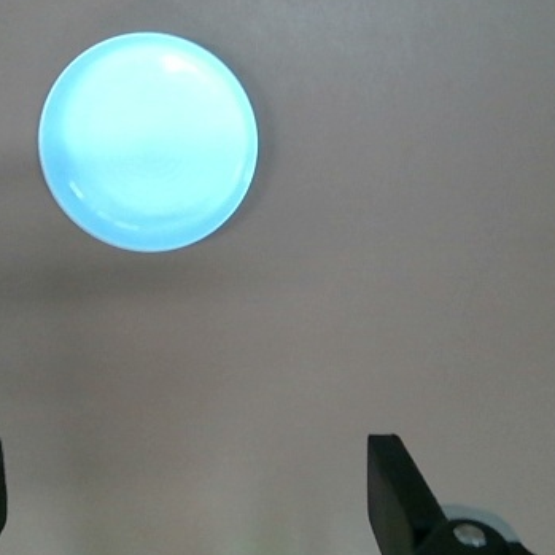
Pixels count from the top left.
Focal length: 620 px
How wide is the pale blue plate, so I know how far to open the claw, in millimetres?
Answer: 185
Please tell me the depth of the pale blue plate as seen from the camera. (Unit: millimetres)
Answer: 532
